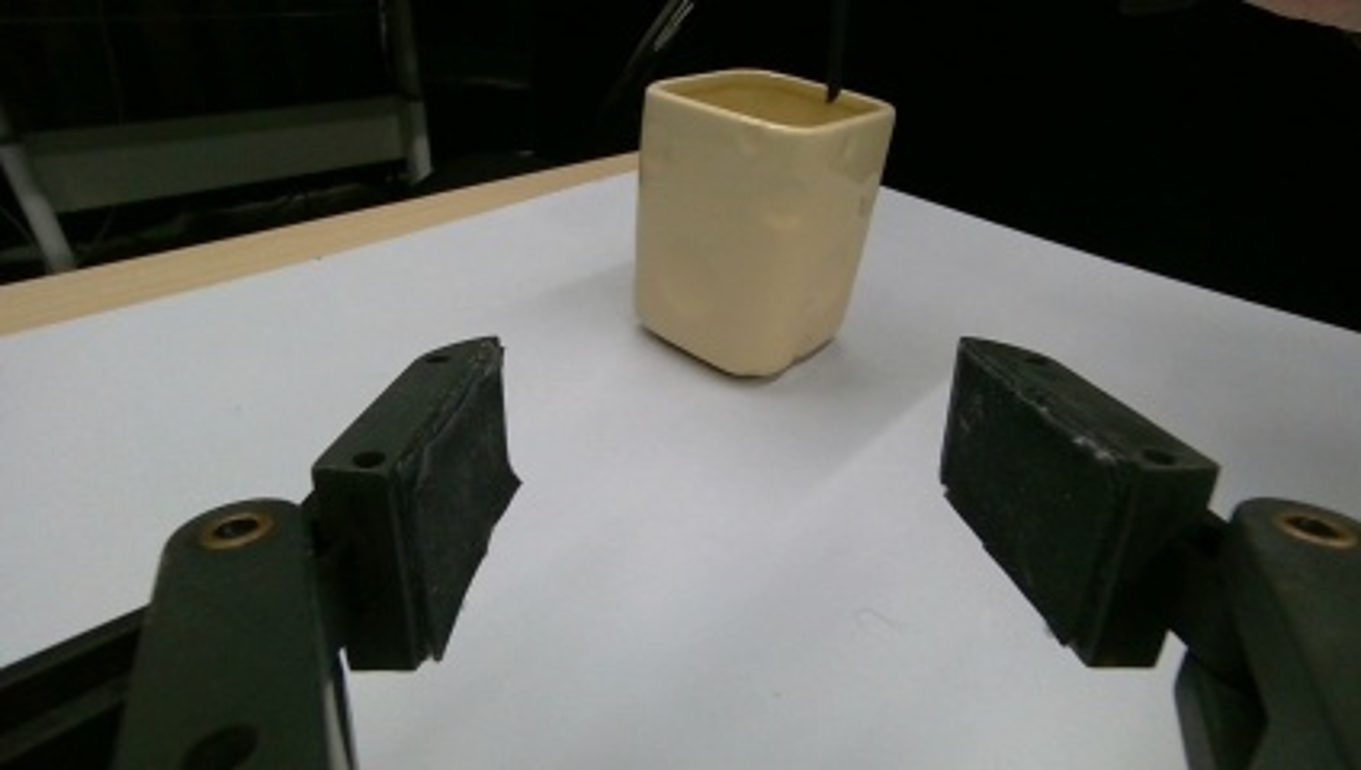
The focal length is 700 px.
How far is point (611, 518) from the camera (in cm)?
23.1
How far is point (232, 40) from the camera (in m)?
1.43
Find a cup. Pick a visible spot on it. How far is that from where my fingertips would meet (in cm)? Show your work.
Where the fingertips would meet: pixel (743, 424), depth ~ 11.2 cm
Cup: pixel (755, 206), depth ~ 25.5 cm
Ahead = object depth - fingertip depth = 25.5 - 11.2 = 14.3 cm
Right of the fingertips ~ 1.8 cm
Down from the fingertips ~ -7.1 cm
Total distance = sqrt(ahead**2 + right**2 + down**2) = sqrt(14.3**2 + 1.8**2 + (-7.1)**2) = 16.1 cm
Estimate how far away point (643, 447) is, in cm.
26.2
